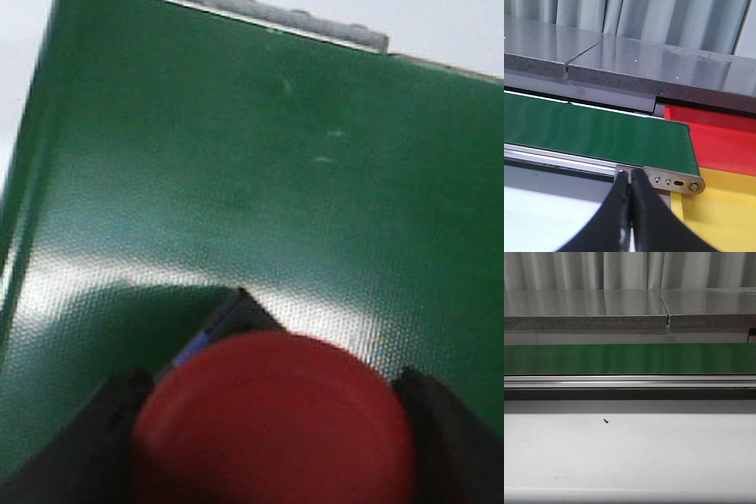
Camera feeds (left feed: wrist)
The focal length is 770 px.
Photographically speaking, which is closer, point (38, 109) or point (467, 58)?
point (38, 109)

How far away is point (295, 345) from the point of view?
10.2 cm

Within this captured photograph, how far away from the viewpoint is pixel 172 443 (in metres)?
0.098

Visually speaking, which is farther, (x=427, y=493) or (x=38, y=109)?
(x=38, y=109)

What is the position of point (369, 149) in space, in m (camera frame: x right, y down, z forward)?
(0.028, -0.024, 0.181)

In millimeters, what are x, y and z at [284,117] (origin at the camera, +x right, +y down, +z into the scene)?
(8, -31, 180)

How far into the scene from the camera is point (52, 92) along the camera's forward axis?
0.585 feet

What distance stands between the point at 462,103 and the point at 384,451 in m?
0.110

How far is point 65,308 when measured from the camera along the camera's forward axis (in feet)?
0.566

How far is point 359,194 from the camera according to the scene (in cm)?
18.0

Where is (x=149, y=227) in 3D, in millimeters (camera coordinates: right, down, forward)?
(-23, -6, 176)

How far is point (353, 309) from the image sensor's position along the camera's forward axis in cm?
17.7

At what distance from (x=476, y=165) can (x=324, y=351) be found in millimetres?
97

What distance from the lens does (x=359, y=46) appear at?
0.183 metres

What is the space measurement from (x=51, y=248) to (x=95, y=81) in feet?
0.129

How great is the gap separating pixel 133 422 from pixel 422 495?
0.037 meters

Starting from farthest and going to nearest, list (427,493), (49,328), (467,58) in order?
(467,58) > (49,328) > (427,493)

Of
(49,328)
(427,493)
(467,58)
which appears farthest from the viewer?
(467,58)

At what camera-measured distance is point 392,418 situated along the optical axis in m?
0.100

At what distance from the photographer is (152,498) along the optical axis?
3.82 inches

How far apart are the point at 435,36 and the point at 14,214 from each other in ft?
0.512

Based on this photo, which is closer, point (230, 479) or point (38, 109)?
point (230, 479)
